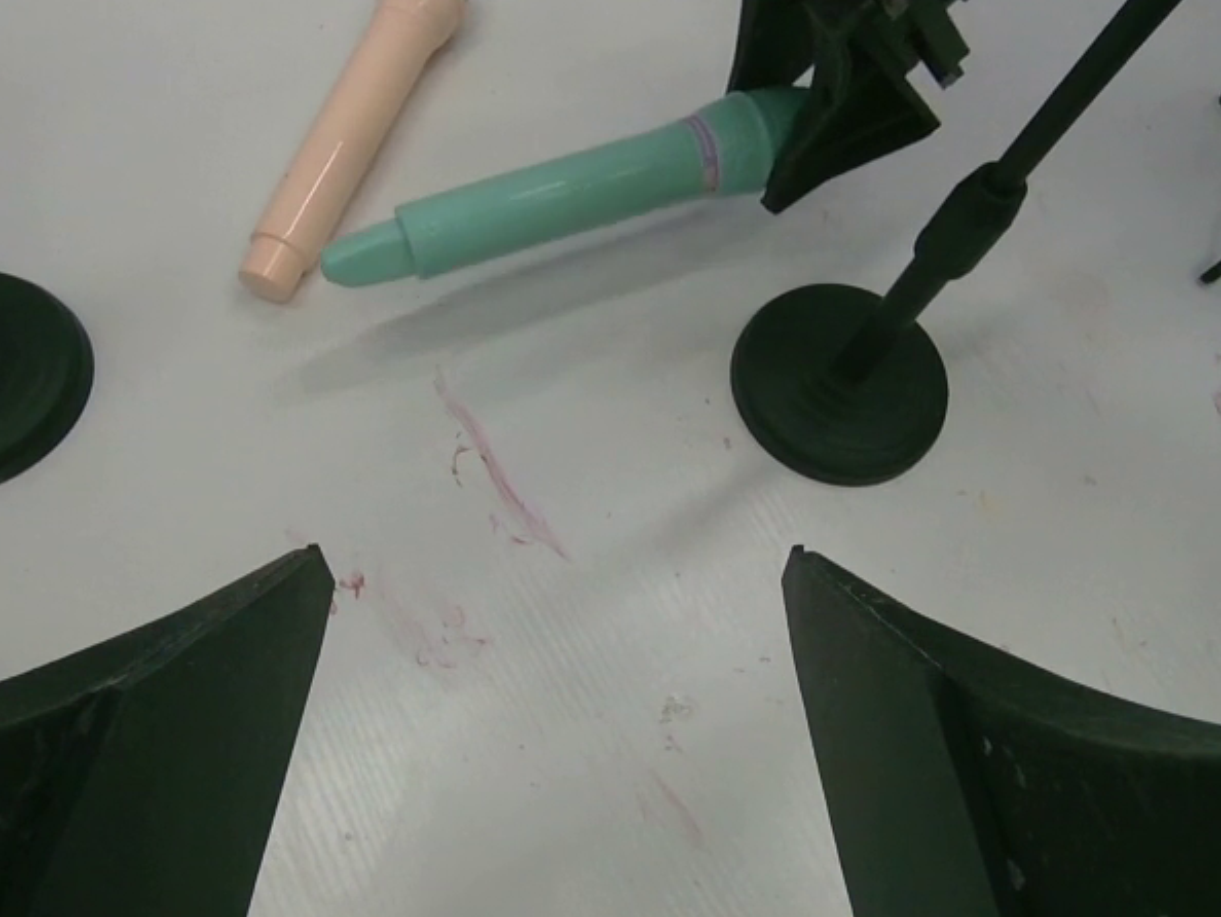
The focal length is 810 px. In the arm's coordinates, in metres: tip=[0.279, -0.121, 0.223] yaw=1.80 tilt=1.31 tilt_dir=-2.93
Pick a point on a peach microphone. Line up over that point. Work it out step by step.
Peach microphone: pixel (422, 1)
Where the gripper would land: (529, 724)
Error right in the image ≈ -0.072 m
Error up in the image ≈ 0.366 m
Image right, in the arm's axes = (cos(yaw), sin(yaw)) = (cos(1.80), sin(1.80)) = (-0.227, 0.974)
Image up, in the arm's axes = (-sin(yaw), cos(yaw)) = (-0.974, -0.227)
Move = error right × image right + error up × image up = -0.072 × (-0.227, 0.974) + 0.366 × (-0.974, -0.227) = (-0.340, -0.153) m
Goal = tip + move = (0.279, -0.121) + (-0.340, -0.153) = (-0.061, -0.274) m
Length of the move = √((-0.340)² + (-0.153)²) = 0.373 m
Lined up to begin with (within 0.02 m)? 0.373 ≥ 0.02, so no
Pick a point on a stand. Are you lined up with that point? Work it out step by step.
Stand: pixel (11, 360)
Where the gripper would land: (529, 724)
Error right in the image ≈ -0.237 m
Error up in the image ≈ 0.149 m
Image right, in the arm's axes = (cos(yaw), sin(yaw)) = (cos(1.80), sin(1.80)) = (-0.227, 0.974)
Image up, in the arm's axes = (-sin(yaw), cos(yaw)) = (-0.974, -0.227)
Move = error right × image right + error up × image up = -0.237 × (-0.227, 0.974) + 0.149 × (-0.974, -0.227) = (-0.091, -0.265) m
Goal = tip + move = (0.279, -0.121) + (-0.091, -0.265) = (0.188, -0.386) m
Length of the move = √((-0.091)² + (-0.265)²) = 0.280 m
Lined up (within 0.02 m)? 0.280 ≥ 0.02, so no
